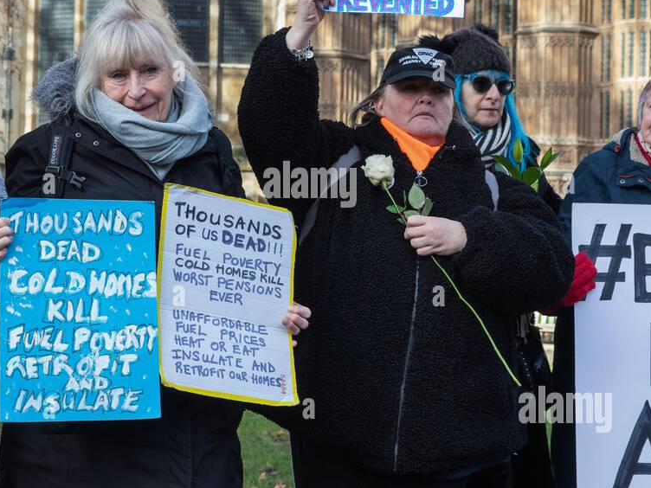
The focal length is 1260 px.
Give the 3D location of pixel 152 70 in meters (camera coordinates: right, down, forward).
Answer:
(-0.48, -0.48, 3.49)

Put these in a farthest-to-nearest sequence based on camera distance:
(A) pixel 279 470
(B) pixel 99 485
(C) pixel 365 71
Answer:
(C) pixel 365 71
(A) pixel 279 470
(B) pixel 99 485

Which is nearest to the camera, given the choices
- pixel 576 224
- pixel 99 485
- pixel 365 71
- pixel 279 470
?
pixel 99 485

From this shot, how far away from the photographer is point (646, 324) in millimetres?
4143

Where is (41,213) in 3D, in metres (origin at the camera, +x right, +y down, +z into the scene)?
(-0.77, -0.08, 3.42)

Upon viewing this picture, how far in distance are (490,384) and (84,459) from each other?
113 centimetres

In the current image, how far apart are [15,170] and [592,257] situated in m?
1.88

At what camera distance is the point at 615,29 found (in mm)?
22495

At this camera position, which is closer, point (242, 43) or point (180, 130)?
point (180, 130)

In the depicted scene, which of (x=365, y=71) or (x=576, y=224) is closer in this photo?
(x=576, y=224)

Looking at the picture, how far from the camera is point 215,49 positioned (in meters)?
30.0

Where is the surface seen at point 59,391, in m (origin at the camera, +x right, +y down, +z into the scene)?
(-0.71, 0.39, 3.36)

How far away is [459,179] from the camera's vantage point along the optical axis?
3.67 metres

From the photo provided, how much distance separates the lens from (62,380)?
3.37 m

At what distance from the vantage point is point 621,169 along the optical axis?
14.3 feet

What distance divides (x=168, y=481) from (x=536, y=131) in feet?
66.4

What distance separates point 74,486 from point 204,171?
0.95 m

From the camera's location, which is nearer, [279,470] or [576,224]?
[576,224]

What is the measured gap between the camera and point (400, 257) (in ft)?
11.6

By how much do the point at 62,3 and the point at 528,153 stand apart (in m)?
27.8

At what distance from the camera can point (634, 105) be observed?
2214 centimetres

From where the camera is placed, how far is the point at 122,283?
3.49 metres

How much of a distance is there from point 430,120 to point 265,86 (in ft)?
1.69
